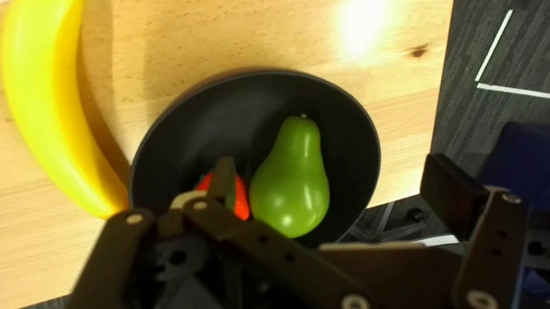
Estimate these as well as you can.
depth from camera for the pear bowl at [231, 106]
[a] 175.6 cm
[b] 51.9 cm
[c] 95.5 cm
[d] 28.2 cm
d

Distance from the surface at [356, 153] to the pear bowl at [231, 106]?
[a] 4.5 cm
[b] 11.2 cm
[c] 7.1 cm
b

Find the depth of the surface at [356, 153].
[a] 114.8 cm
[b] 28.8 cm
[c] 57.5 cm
b

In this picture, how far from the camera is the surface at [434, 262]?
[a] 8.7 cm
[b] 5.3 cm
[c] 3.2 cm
a

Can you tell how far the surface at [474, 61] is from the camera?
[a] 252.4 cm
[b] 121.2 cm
b

